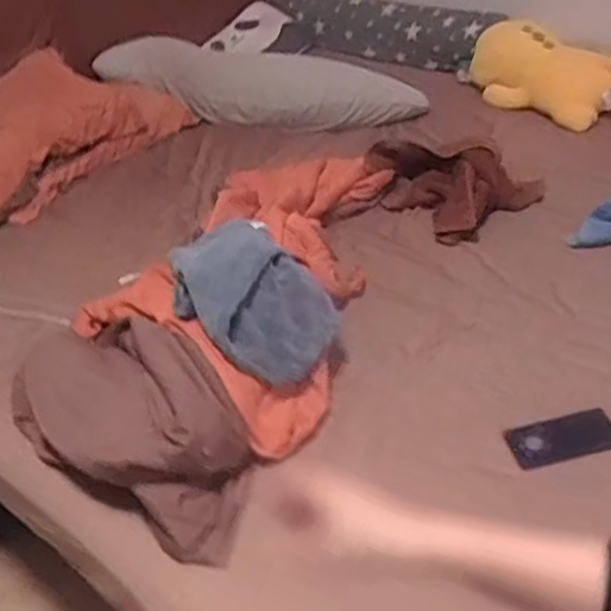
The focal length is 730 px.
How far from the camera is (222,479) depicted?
1050mm

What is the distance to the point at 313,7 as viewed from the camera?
8.251 feet

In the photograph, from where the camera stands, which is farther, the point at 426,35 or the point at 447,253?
the point at 426,35

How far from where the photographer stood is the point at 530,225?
1.521 meters

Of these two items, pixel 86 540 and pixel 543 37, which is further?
pixel 543 37

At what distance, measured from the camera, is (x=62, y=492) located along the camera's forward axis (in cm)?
112.0

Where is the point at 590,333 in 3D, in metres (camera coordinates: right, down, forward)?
(0.506, 0.050, 1.289)

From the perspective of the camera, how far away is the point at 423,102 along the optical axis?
6.276 ft

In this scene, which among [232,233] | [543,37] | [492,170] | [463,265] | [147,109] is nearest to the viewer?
[232,233]

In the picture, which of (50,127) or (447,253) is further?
(50,127)

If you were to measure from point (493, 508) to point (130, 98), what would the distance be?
1482mm

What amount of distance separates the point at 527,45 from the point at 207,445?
1414mm

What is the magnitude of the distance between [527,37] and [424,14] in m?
0.499

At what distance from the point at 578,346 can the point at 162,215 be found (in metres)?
1.000

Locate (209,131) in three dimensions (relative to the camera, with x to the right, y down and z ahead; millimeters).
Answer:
(-268, -488, 2066)

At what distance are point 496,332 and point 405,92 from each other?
0.854 meters

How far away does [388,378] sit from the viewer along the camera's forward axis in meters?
1.190

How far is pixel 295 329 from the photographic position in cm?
116.1

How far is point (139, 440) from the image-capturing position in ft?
3.357

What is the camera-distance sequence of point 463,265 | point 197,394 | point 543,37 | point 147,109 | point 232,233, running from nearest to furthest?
point 197,394 → point 232,233 → point 463,265 → point 543,37 → point 147,109

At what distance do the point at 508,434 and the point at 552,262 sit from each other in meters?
0.451

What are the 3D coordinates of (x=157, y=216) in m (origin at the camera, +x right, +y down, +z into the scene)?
(-0.355, -0.212, 1.763)

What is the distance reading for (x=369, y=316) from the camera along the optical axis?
1.337 m
